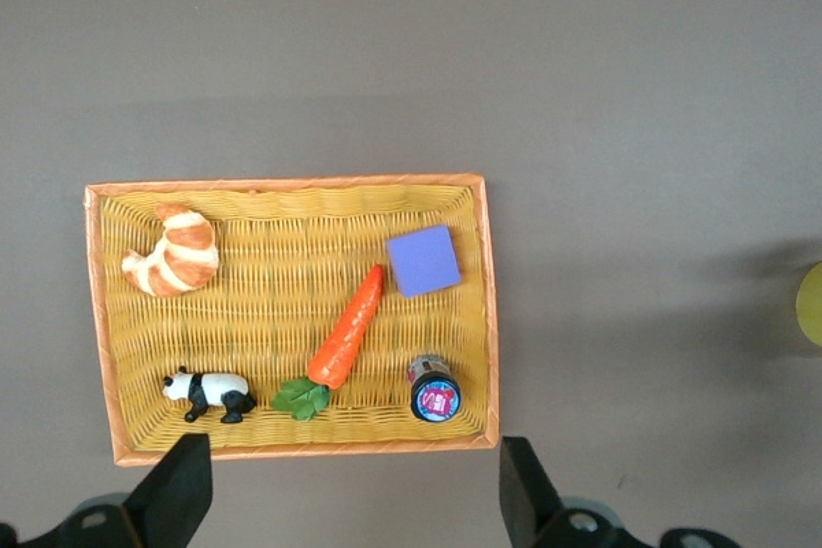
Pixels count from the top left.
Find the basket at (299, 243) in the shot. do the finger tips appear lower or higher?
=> lower
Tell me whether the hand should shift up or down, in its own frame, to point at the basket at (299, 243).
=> up
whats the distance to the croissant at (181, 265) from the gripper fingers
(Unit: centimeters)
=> 41.9
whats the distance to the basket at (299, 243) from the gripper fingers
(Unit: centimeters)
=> 43.7
